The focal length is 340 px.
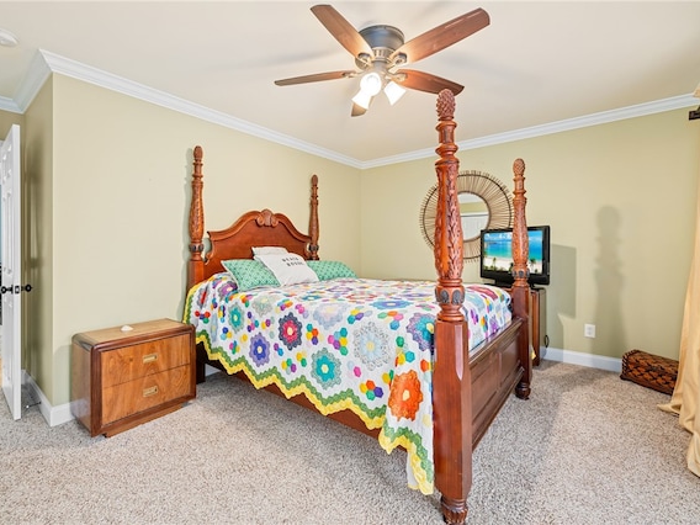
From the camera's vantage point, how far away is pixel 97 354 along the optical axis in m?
2.09

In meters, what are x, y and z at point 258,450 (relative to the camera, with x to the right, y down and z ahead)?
(-0.54, 1.11, 2.02)

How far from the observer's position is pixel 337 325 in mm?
1966

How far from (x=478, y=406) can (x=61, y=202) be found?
9.64ft

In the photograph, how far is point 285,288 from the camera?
9.37 ft

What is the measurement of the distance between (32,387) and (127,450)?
56.1 inches

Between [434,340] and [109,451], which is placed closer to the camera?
[434,340]

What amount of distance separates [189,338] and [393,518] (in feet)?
5.97

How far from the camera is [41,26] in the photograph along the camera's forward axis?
197 centimetres

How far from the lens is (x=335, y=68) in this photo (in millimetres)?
2468

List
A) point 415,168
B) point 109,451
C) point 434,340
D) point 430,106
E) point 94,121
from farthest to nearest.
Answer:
1. point 415,168
2. point 430,106
3. point 94,121
4. point 109,451
5. point 434,340

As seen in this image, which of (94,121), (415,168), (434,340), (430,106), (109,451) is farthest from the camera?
(415,168)

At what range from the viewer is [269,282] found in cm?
298

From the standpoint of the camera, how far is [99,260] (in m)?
2.50

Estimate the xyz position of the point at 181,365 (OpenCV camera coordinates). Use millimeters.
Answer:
(-1229, 750, 2491)

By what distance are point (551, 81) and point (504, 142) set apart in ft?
4.00

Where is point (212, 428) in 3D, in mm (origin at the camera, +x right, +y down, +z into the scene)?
(-911, 1095, 2261)

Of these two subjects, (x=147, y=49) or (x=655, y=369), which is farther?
(x=655, y=369)

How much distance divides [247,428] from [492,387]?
62.0 inches

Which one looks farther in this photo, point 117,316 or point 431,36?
point 117,316

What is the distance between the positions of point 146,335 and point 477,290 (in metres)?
2.32

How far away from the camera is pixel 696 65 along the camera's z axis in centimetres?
243

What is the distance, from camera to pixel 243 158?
11.5ft
